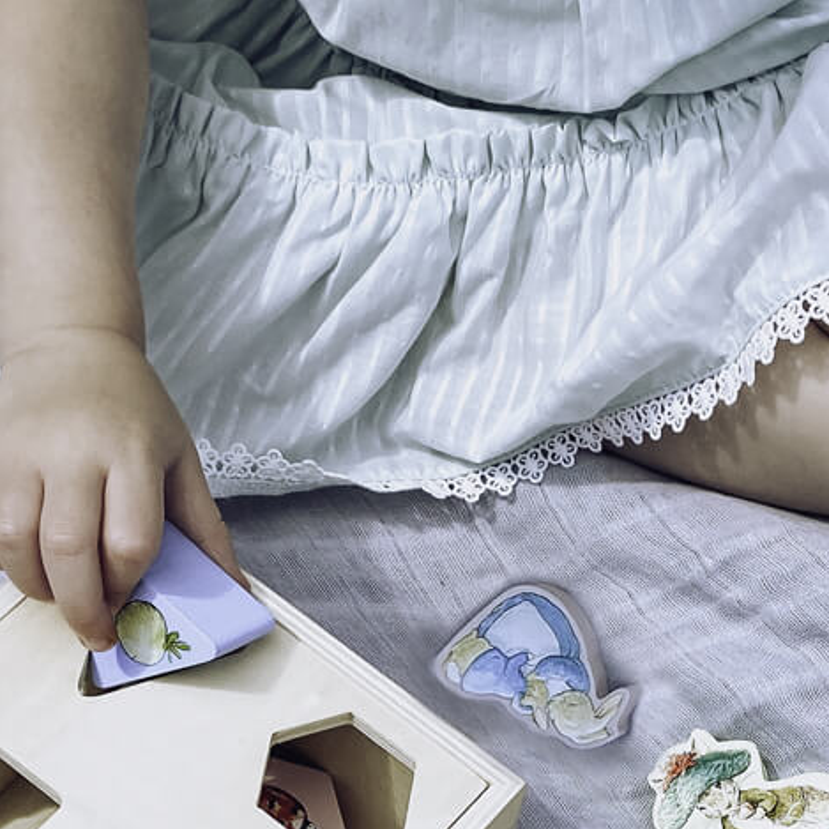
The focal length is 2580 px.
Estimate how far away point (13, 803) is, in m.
0.693
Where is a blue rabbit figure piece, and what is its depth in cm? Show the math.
Location: (538, 667)
Endpoints: (469, 623), (626, 727)
Size in pixels = √((626 − 469)² + (727 − 623)²) = 188 px
True size ≈ 5.5 cm
Distance from the camera = focal length × true size / size in pixels = 2580 × 5.5 / 188 = 75.5 cm
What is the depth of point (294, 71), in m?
0.786
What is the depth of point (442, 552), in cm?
78.1
